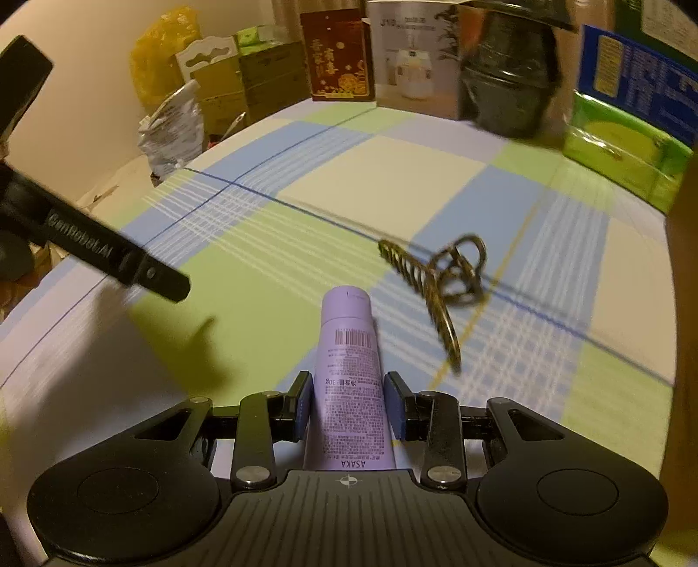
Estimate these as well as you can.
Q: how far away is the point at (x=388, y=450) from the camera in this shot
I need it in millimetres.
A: 104 millimetres
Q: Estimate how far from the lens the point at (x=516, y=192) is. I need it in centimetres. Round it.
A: 27 centimetres
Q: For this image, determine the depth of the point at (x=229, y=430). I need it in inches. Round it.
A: 3 inches
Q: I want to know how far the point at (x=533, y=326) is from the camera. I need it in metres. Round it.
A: 0.18 metres
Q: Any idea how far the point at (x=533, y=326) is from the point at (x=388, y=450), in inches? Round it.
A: 5 inches
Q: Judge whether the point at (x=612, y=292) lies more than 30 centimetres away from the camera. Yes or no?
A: No
